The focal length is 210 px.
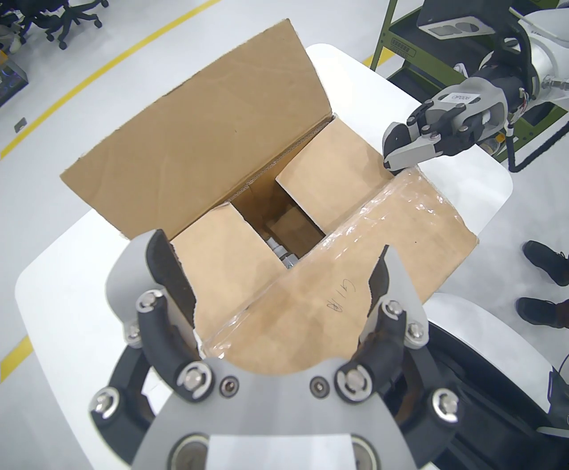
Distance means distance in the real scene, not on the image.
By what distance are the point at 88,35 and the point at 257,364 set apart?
304.4 centimetres

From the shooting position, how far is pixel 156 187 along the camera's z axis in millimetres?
243

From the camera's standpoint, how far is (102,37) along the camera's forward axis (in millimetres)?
1684

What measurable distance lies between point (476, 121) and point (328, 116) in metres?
0.17

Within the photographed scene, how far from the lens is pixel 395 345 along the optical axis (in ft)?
0.24

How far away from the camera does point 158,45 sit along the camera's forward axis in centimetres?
157.3

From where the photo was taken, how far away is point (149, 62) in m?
1.52

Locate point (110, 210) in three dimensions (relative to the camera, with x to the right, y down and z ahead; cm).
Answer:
(-18.8, -3.0, 23.3)

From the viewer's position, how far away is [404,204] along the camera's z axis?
236 millimetres

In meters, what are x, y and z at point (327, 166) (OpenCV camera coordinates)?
(0.069, -0.096, 0.284)

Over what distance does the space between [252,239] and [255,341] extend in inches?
4.27

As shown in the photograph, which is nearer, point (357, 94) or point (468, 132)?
point (468, 132)

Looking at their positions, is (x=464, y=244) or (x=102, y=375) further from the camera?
(x=102, y=375)

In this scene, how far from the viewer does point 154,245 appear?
9.3 centimetres

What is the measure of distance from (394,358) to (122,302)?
0.332 ft

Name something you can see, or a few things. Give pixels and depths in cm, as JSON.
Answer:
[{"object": "dark green cart", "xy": [400, 36], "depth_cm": 77.1}]

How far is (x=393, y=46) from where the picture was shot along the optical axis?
76.4 cm

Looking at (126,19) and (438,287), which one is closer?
(438,287)
